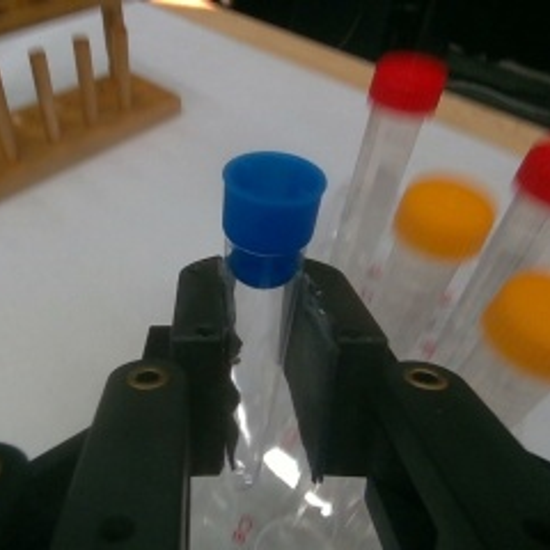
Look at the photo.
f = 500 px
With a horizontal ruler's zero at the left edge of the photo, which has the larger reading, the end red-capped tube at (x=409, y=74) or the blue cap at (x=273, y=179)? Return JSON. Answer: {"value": "the end red-capped tube"}
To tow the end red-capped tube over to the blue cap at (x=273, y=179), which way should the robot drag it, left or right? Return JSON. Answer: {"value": "left"}
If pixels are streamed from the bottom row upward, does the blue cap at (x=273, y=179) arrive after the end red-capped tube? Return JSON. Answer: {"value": "no"}
